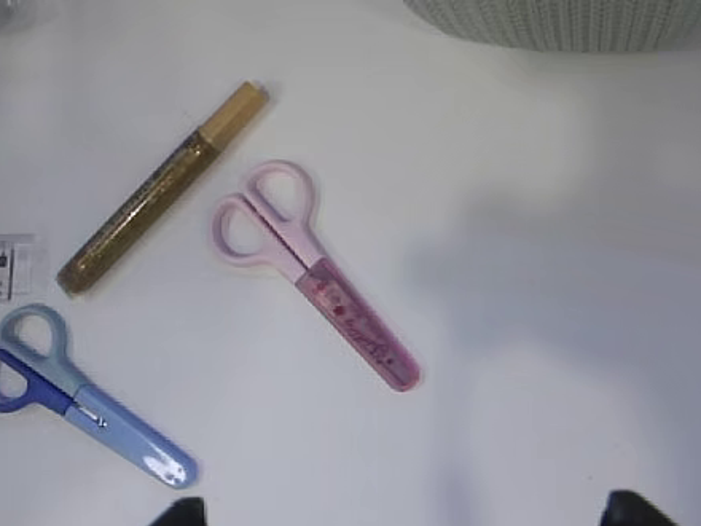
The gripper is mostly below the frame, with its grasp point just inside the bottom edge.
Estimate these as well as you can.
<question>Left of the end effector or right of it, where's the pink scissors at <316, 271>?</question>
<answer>left</answer>
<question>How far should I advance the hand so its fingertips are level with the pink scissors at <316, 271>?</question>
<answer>23.1 centimeters</answer>
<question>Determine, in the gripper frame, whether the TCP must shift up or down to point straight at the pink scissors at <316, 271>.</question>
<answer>down</answer>
